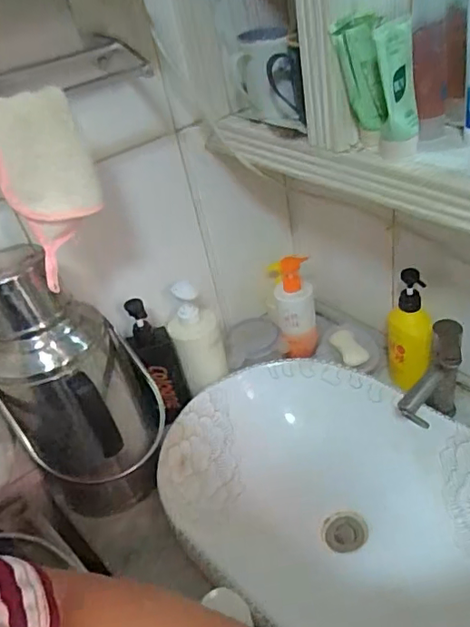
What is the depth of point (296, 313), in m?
0.96
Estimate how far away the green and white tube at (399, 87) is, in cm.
57.7
